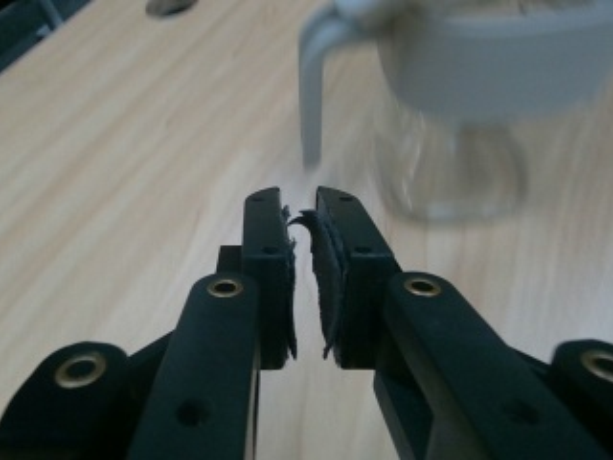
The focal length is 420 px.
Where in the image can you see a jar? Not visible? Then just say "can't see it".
(454, 163)
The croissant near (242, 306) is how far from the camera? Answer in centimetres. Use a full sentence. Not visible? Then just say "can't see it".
can't see it
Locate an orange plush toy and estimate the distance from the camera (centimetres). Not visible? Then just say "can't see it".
can't see it
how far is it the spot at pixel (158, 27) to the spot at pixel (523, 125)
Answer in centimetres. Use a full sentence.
The distance separating the spot at pixel (158, 27) and the spot at pixel (523, 125) is roughly 28.0 centimetres.
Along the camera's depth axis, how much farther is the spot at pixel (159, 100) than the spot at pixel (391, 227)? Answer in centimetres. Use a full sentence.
The spot at pixel (159, 100) is farther from the camera than the spot at pixel (391, 227) by 7.2 centimetres.
